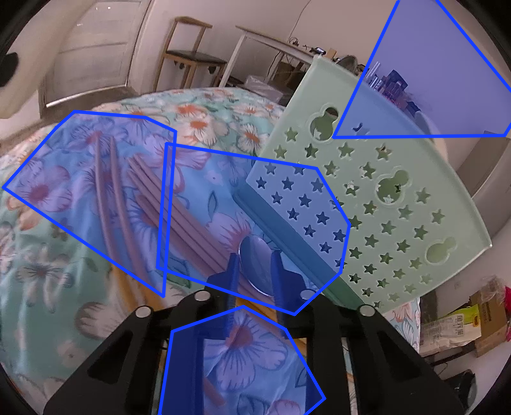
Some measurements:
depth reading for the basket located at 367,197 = 112 millimeters
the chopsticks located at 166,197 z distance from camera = 140 millimeters
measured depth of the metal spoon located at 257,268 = 128 millimeters
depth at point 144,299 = 92 millimeters
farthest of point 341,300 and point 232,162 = point 232,162
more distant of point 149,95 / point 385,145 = point 149,95
